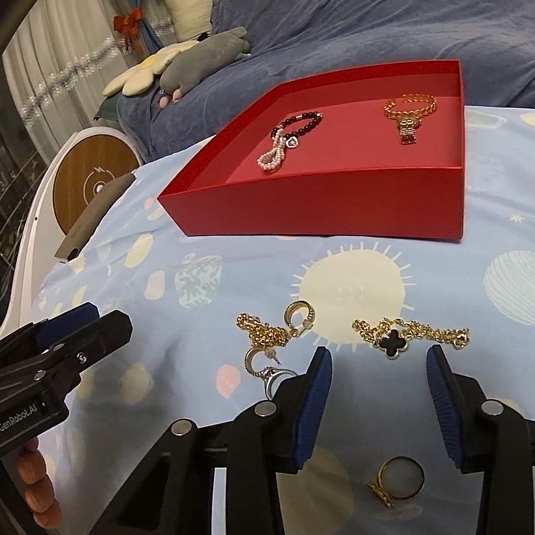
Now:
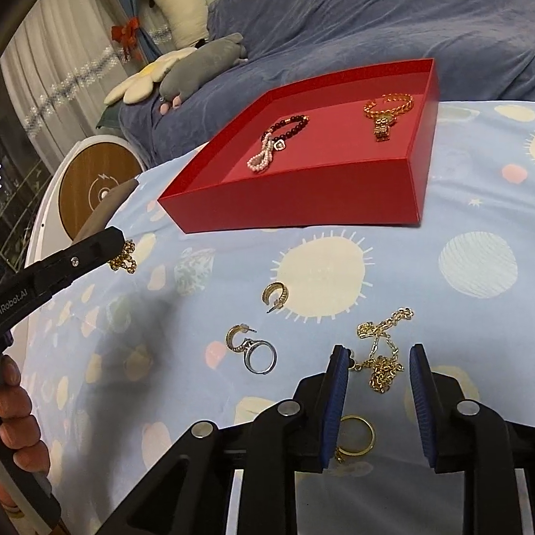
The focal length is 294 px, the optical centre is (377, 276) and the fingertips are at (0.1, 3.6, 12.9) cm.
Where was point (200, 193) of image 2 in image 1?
[203, 193]
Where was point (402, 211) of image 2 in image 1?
[442, 224]
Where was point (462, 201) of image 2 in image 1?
[503, 215]
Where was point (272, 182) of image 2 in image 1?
[287, 184]
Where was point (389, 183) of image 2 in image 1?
[426, 192]
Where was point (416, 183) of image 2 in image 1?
[460, 194]
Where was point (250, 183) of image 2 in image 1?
[260, 184]
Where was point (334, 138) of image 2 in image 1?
[353, 138]
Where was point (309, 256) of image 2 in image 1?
[337, 271]
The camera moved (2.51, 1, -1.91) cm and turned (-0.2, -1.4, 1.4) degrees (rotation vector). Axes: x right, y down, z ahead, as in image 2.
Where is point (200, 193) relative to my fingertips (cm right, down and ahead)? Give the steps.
In image 1: (203, 193)
Lens distortion: too large to triangulate
Estimated depth ≈ 19.5 cm
Right of the camera ≈ -14.0 cm
Down from the camera ≈ -6.5 cm
From the fingertips = (right, down, depth) - fingertips = (-14.0, -6.5, 19.5) - (0.1, 3.6, 12.9) = (-14.1, -10.1, 6.6) cm
Would closing now pinch that exact spot? no
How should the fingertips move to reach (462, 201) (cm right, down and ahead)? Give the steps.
In image 1: (503, 215)
Lens distortion: too large to triangulate
Estimated depth ≈ 19.0 cm
Right of the camera ≈ 5.8 cm
Down from the camera ≈ -5.1 cm
From the fingertips = (right, down, depth) - fingertips = (5.8, -5.1, 19.0) - (0.1, 3.6, 12.9) = (5.7, -8.7, 6.1) cm
Would closing now pinch that exact spot? no
